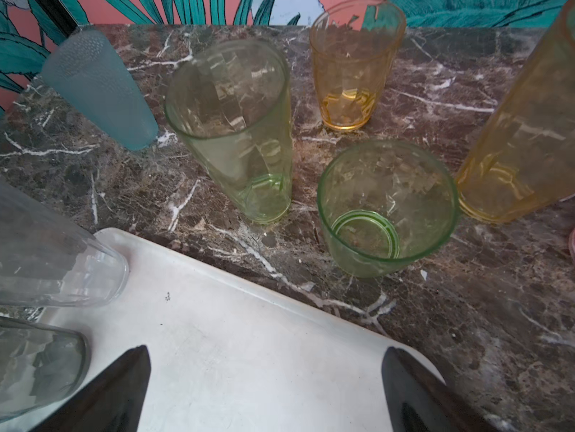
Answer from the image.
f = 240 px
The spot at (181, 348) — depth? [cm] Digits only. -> 21.9
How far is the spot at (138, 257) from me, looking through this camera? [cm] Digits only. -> 26.2
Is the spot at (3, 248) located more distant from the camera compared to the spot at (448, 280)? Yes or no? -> no
